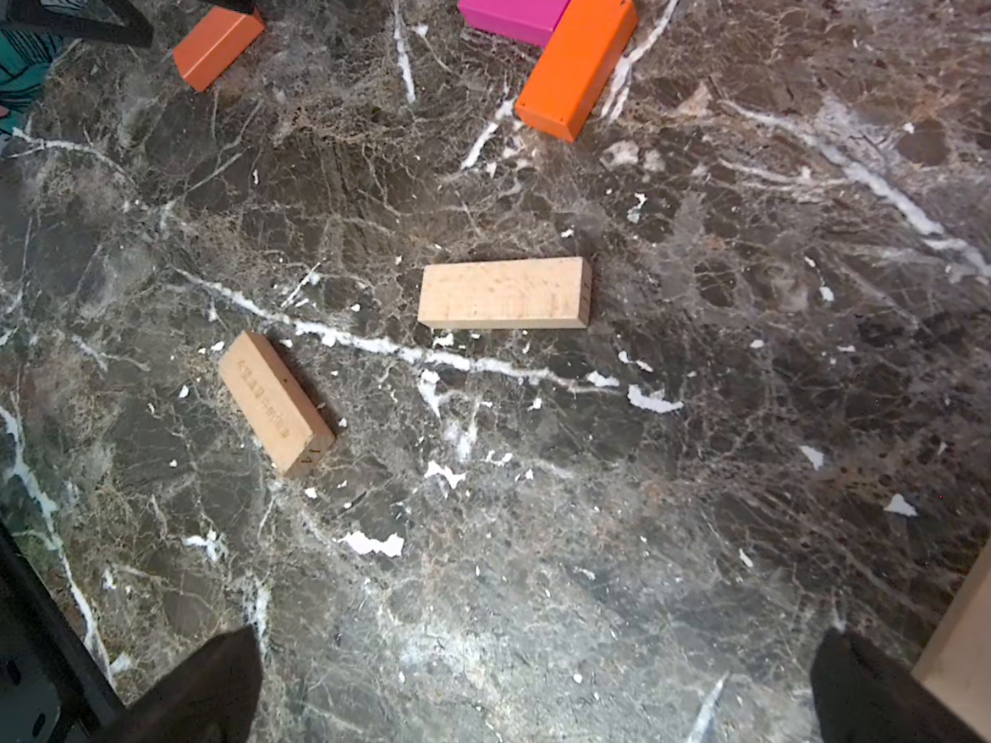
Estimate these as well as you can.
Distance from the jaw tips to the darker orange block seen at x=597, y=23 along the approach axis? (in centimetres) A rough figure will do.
~22 centimeters.
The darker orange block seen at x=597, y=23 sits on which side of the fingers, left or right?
Right.
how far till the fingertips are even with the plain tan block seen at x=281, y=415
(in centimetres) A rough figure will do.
~16 centimeters.
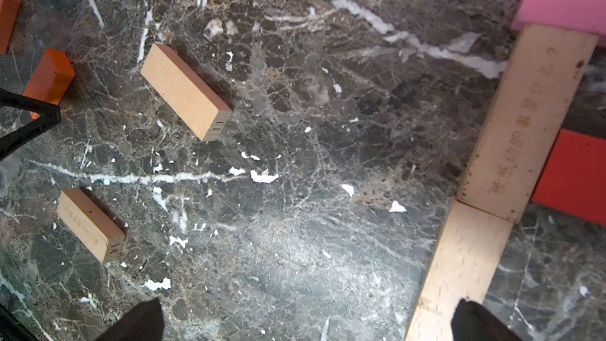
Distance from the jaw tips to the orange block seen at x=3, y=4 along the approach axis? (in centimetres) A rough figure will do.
~27 centimeters.
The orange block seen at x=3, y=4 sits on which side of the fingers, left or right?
Left.
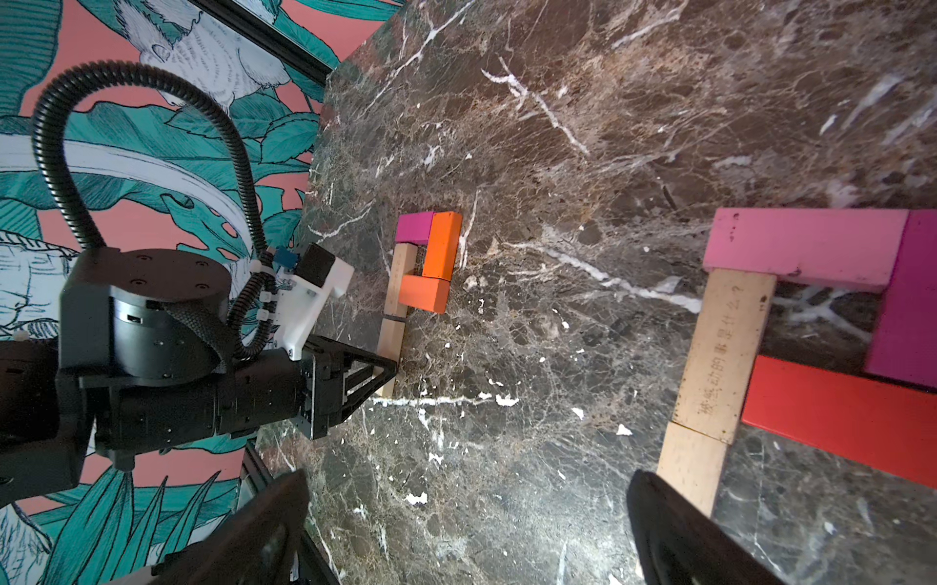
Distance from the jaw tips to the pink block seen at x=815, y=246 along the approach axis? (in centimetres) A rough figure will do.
~7 centimeters.
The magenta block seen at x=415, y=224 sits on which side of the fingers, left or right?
Left.
